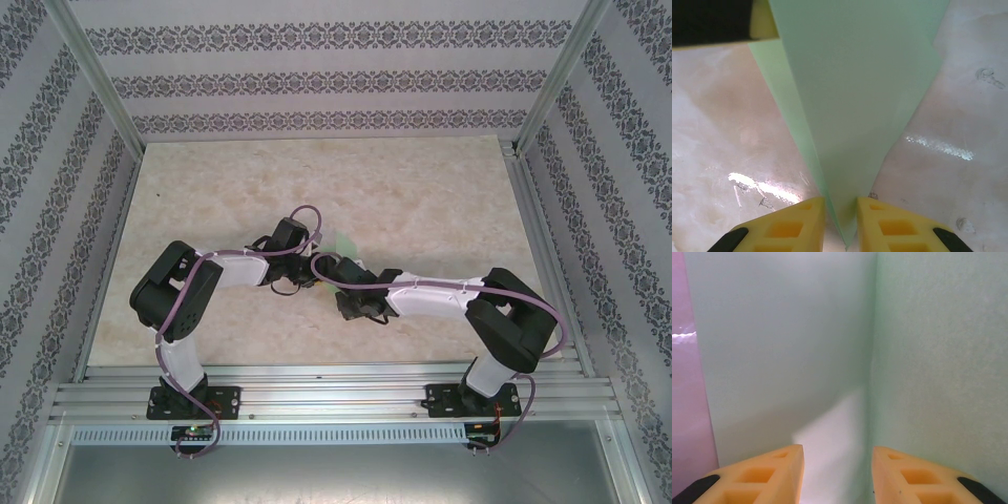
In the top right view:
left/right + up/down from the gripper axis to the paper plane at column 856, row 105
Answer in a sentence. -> Jog 0.3 inches to the right and 1.6 inches up.
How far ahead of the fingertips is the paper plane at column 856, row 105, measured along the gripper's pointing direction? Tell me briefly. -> 0.9 inches in the pointing direction.
